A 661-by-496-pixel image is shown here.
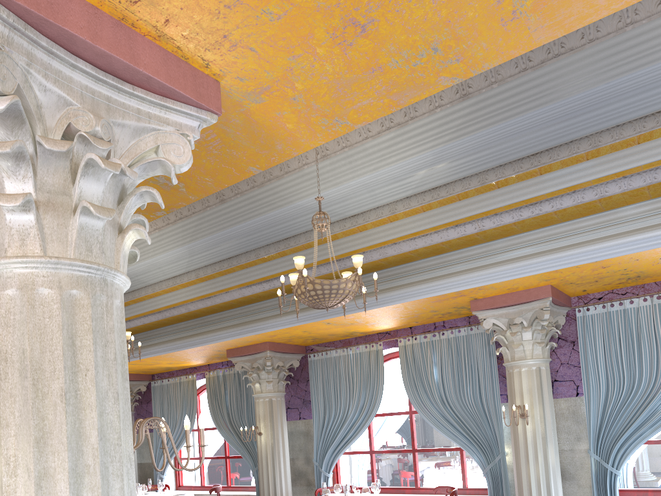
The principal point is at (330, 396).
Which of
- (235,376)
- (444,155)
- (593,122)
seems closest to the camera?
(593,122)

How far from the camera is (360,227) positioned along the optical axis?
681 cm

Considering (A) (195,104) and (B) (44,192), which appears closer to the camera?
(B) (44,192)

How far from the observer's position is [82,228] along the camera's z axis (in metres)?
2.10

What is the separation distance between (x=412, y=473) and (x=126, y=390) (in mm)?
7938

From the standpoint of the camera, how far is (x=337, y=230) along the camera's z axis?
697cm

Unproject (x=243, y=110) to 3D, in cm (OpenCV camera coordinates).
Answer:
(-42, -139, 268)

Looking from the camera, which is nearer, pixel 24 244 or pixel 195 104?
pixel 24 244

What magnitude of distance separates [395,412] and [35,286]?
27.0 ft

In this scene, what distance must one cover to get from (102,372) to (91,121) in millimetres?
949

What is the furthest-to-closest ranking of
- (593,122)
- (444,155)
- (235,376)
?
(235,376) > (444,155) > (593,122)

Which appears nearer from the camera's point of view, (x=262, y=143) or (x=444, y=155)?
(x=262, y=143)

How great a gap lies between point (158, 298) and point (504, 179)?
597 cm

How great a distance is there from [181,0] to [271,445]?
27.5 feet

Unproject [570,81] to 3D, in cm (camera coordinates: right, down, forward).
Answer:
(211, -277, 486)

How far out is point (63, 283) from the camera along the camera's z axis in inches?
81.4

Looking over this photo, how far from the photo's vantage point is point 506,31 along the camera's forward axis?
2.26 metres

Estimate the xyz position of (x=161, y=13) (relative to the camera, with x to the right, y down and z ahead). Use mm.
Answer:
(-625, -1411, 2039)

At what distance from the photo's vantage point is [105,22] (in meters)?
2.01

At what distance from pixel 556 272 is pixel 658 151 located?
1.54 metres

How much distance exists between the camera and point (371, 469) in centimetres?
1023

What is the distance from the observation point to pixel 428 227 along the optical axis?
6406 millimetres

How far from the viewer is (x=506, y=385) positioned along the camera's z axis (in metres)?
8.27
